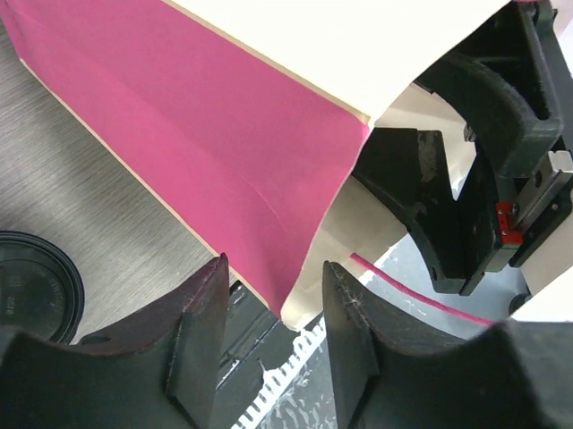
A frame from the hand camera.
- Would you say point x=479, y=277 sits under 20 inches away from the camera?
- yes
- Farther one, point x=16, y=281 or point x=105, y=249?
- point x=105, y=249
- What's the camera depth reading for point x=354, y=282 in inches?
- 4.4 inches
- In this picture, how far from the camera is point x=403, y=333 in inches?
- 2.9 inches
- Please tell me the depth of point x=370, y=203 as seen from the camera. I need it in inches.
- 9.0 inches
